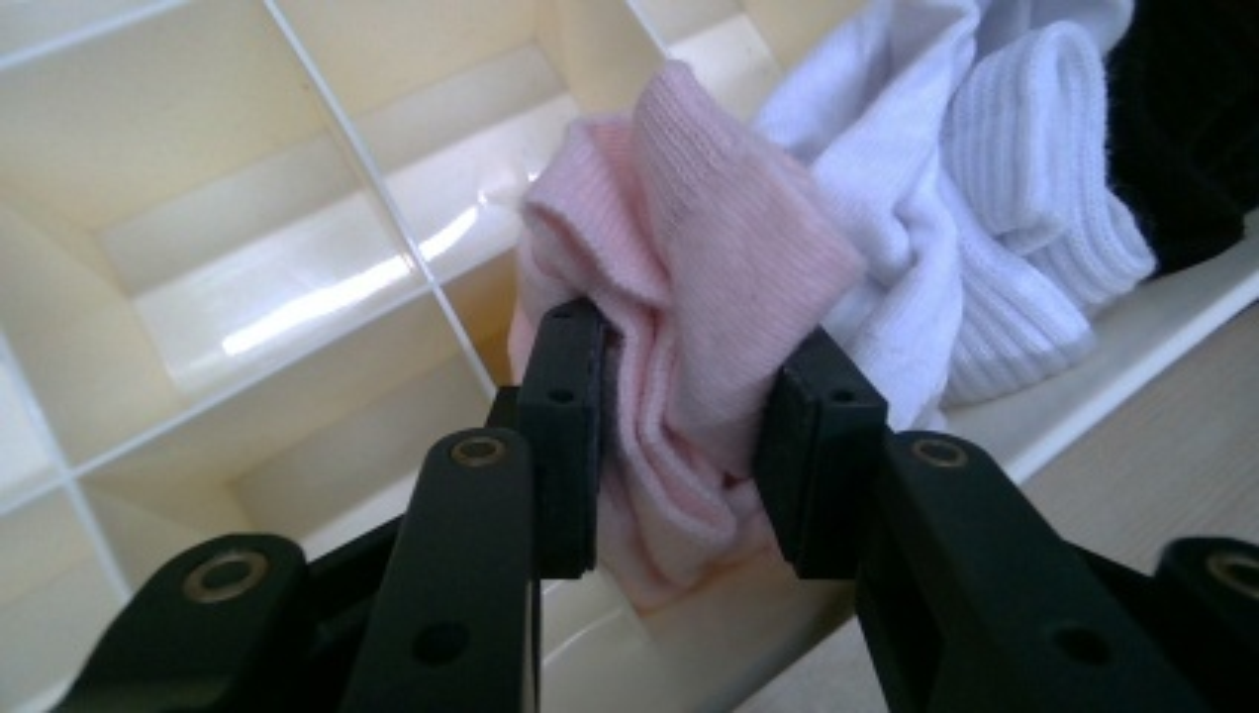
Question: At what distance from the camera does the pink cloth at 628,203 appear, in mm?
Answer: Estimated at 94 millimeters.

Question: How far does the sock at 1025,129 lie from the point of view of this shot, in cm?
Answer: It's 9 centimeters away.

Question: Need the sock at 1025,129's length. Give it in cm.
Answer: 4 centimeters, roughly.

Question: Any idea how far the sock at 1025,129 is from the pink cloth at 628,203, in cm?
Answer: Just about 6 centimeters.

